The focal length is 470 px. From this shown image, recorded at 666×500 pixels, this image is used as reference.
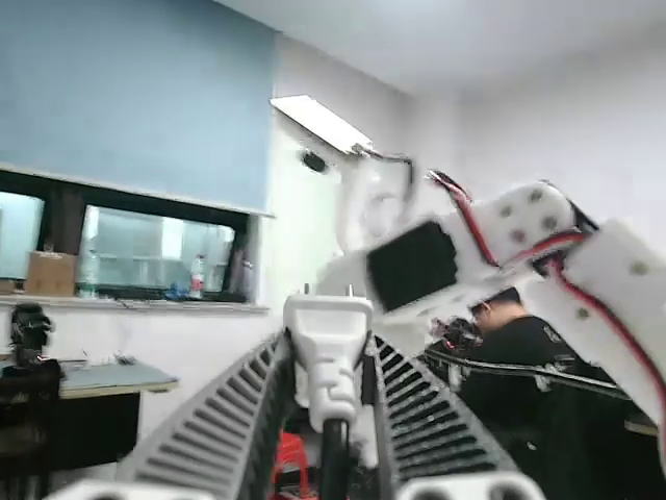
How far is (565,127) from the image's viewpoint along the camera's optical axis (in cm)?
217.2

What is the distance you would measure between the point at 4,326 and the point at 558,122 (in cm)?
234.4

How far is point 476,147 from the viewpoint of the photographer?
2.509 metres

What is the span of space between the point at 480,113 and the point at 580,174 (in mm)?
656

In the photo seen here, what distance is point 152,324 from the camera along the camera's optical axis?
6.234 feet

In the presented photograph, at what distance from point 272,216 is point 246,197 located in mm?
157

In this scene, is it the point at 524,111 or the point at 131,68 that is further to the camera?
the point at 524,111

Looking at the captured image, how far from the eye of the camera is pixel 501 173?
2390 millimetres

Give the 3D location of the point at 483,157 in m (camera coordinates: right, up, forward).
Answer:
(0.785, 0.494, 2.473)

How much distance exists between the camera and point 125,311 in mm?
1836

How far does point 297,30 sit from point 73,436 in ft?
6.239

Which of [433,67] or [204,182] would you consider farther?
[433,67]

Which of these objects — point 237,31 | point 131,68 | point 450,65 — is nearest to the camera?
point 131,68

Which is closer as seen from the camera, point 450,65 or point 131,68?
point 131,68

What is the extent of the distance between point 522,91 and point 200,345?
1.963 meters

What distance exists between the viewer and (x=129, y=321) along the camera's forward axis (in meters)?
1.846

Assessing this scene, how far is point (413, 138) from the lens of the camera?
2793mm

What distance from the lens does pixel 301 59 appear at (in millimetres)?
2320

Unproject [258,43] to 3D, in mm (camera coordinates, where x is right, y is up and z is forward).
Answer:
(-343, 951, 2150)

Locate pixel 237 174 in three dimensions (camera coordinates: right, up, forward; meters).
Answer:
(-0.424, 0.342, 2.073)

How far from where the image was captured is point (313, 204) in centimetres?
241.5

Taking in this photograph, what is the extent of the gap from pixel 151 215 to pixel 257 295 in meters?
0.583

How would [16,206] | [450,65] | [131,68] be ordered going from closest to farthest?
1. [16,206]
2. [131,68]
3. [450,65]
